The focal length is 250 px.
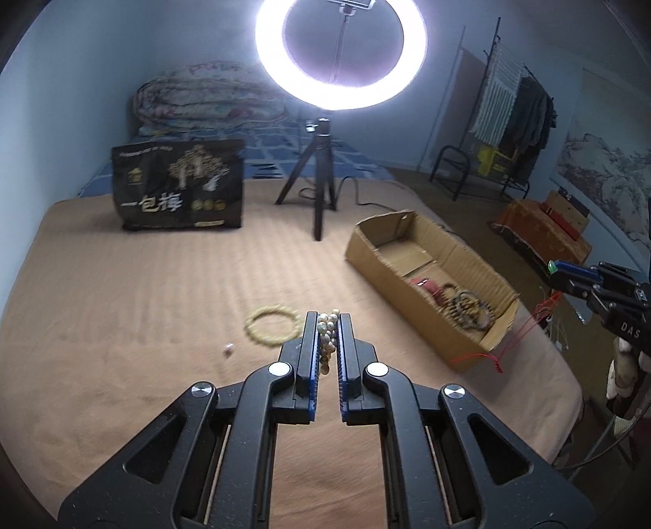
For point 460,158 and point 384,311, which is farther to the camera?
point 460,158

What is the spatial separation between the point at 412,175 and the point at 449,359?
1970 millimetres

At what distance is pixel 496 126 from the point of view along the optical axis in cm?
154.0

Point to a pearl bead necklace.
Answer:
(325,346)

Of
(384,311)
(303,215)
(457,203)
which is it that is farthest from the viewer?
(457,203)

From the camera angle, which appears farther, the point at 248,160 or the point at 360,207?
the point at 248,160

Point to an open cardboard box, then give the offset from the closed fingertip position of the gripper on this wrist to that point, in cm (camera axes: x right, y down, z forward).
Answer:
(480,330), offset (23.6, 7.7, 19.0)

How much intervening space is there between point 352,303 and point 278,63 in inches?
14.01

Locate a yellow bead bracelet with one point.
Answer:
(270, 331)

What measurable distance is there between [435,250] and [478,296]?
0.385 ft

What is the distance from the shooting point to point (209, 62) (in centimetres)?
74.1

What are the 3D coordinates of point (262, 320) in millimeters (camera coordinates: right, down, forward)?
(-75, 74, 279)

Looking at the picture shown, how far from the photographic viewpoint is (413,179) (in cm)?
188.9

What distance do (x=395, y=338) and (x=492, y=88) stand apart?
2.09m

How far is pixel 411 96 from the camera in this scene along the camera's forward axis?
1596 mm

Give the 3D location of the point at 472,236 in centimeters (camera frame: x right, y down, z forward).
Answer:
(89.5, -12.5, 134.6)

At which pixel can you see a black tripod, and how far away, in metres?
(321,175), 0.399 metres

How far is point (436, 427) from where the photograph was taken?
0.06m

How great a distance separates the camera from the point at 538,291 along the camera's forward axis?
105.8 cm

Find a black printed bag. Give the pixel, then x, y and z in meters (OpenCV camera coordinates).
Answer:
(179,187), at (-0.231, -0.109, 0.335)

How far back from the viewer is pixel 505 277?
108.9 centimetres

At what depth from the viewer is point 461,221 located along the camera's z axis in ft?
4.84
